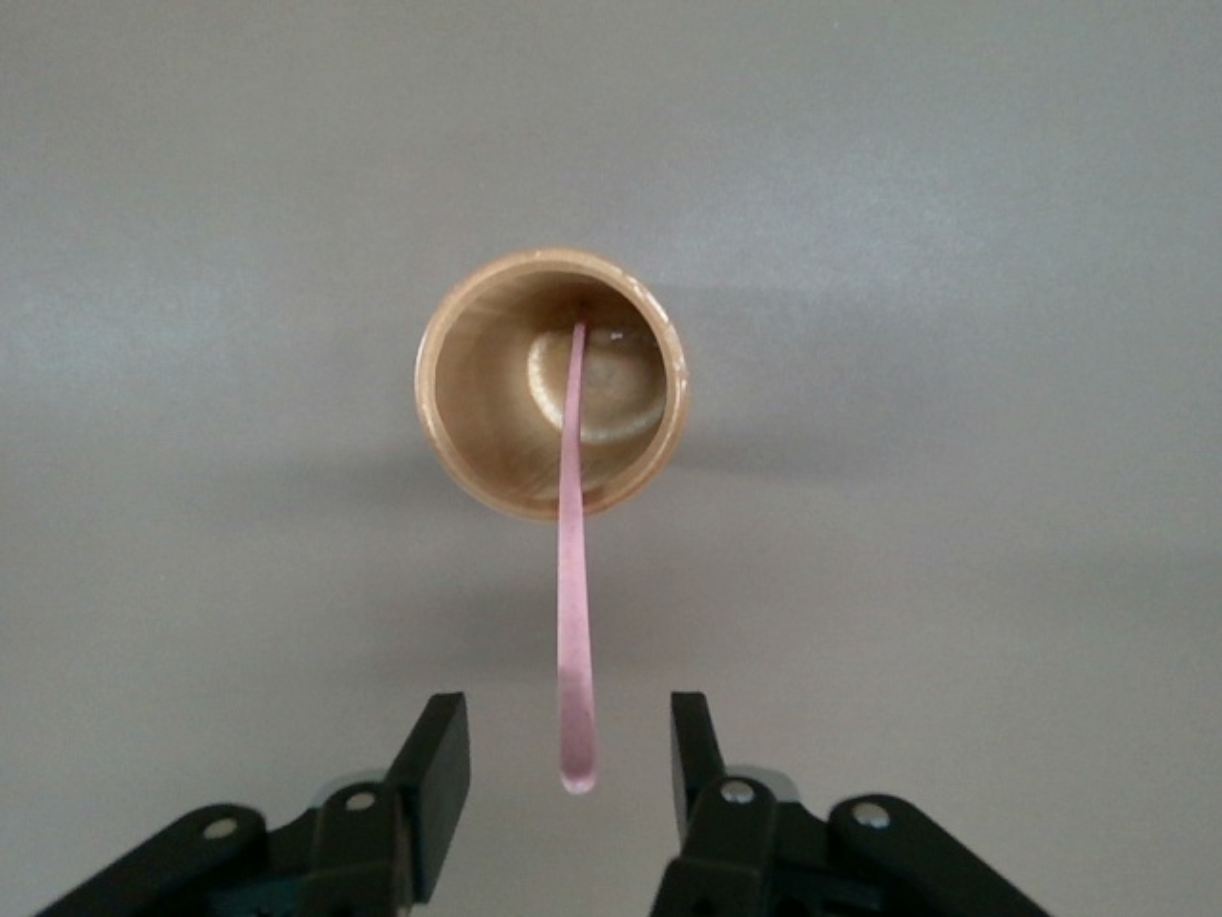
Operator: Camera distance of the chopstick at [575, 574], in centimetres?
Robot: 19.7
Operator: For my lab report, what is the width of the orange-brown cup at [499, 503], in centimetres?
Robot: 8.4
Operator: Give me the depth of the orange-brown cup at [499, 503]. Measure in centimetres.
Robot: 23.4
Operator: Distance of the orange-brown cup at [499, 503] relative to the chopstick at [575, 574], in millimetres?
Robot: 48
